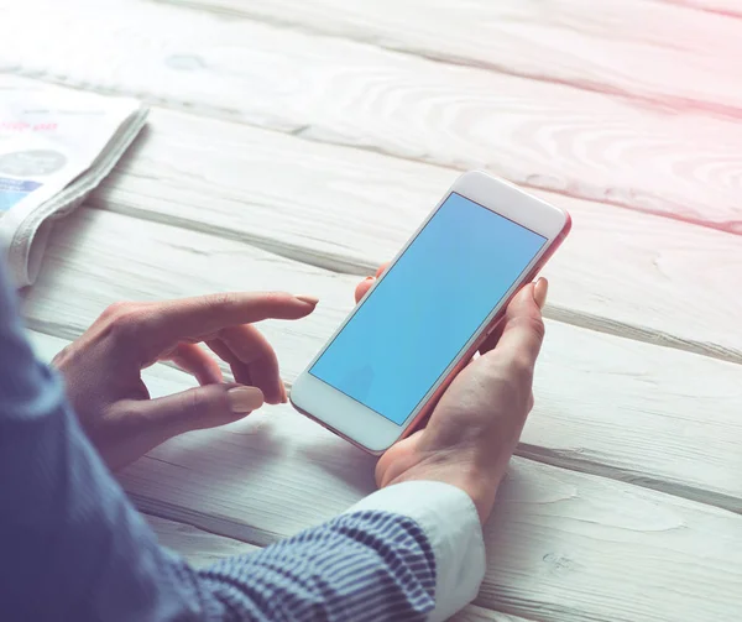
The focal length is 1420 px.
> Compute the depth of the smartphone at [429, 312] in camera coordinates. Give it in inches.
about 23.5in
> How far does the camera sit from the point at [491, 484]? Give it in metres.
about 0.559m
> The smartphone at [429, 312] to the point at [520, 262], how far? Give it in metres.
about 0.043m
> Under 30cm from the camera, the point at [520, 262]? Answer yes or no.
no
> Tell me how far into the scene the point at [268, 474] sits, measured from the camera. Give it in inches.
about 22.9in
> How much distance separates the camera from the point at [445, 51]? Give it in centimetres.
about 76.1cm
